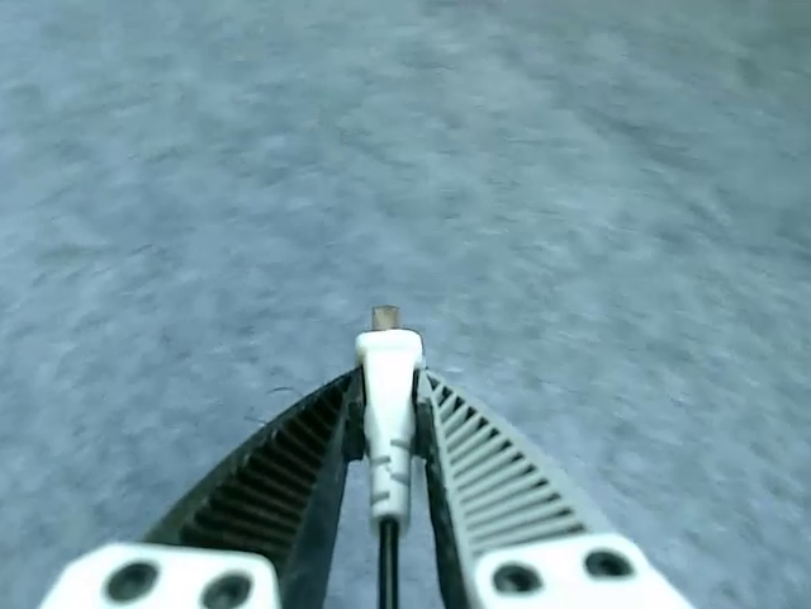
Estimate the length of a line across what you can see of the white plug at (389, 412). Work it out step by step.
Real size ≈ 4.2 cm
Opposite edges: (389, 329), (389, 517)
Apparent size = 517 - 329 = 188 px
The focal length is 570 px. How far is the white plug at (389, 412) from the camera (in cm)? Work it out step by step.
Depth = focal length · real size / apparent size = 570 · 4.2 / 188 = 12.7 cm
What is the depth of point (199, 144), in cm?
20.6
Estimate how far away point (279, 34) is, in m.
0.22
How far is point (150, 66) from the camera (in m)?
0.22
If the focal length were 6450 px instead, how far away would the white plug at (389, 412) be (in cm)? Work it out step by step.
Depth = focal length · real size / apparent size = 6450 · 4.2 / 188 = 144.1 cm
